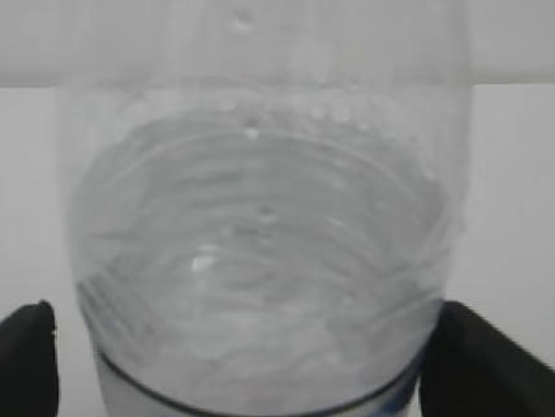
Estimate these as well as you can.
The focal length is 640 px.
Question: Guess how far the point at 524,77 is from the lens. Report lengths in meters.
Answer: Estimated at 0.441 m.

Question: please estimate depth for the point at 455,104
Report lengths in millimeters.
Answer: The depth is 393 mm.

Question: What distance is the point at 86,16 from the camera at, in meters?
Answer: Looks like 0.389 m.

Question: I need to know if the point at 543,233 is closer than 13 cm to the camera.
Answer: no

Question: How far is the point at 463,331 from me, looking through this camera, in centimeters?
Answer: Maybe 10.3 cm.

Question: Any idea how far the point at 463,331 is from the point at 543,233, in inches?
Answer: Just about 9.0 in.

